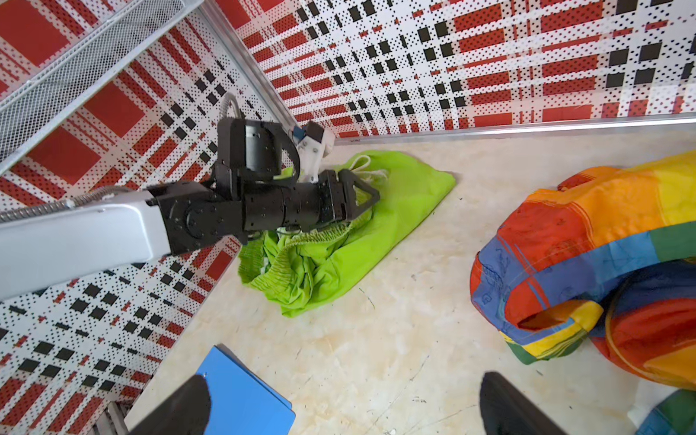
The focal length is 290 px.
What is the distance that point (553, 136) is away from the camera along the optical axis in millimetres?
460

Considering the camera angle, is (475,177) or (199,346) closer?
(475,177)

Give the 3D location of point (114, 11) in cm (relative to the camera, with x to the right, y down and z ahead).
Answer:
(-43.2, -35.7, 55.1)

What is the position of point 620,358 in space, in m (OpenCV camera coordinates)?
(0.244, 0.118, 0.255)

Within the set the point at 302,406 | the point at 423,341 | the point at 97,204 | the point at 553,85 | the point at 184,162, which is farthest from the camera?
the point at 184,162

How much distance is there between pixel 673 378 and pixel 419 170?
390 millimetres

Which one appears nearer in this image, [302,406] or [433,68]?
[302,406]

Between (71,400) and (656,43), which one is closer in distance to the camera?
(656,43)

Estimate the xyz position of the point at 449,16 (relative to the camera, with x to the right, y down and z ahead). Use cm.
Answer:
(15.9, -29.3, 46.4)

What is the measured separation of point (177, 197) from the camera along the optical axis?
11.31 inches

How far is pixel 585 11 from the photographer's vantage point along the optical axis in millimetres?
385

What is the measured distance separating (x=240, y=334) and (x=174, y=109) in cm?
47.3

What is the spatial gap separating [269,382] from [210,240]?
25.6cm

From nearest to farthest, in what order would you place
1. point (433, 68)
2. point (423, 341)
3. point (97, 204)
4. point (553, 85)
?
point (97, 204)
point (423, 341)
point (553, 85)
point (433, 68)

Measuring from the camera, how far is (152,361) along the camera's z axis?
65.7 cm

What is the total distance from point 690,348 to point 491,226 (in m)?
0.243

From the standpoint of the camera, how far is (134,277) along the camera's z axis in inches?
24.10

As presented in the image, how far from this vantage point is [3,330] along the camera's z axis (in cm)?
47.6

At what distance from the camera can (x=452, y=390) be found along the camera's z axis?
1.062ft

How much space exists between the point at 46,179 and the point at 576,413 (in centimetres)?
80.1

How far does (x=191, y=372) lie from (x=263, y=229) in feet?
1.205

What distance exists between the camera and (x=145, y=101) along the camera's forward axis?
598 mm

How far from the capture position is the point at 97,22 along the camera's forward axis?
1.749ft
